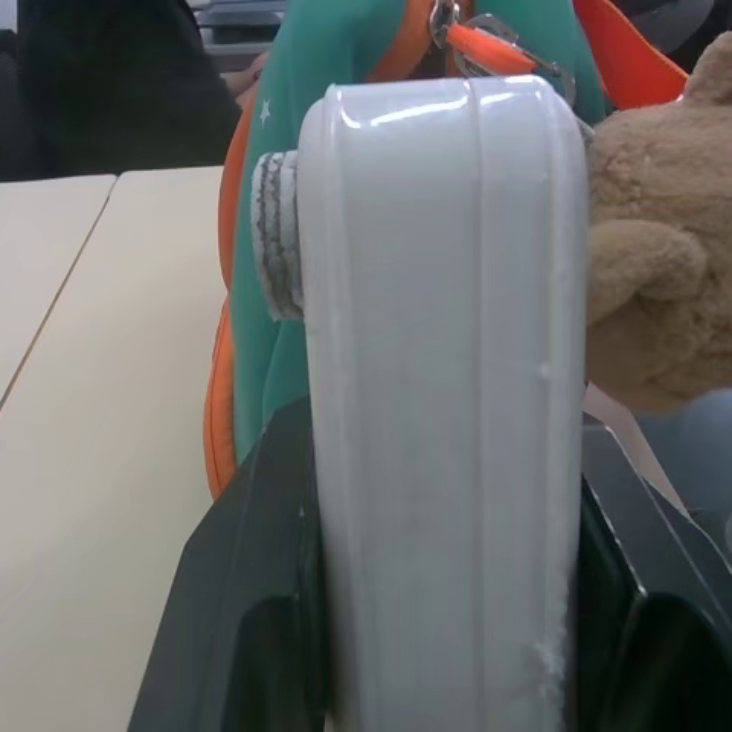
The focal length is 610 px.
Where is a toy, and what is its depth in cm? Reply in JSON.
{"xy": [680, 327], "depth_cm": 12.3}
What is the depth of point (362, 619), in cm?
6.2
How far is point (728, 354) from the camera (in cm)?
12.5
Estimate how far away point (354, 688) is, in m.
0.06
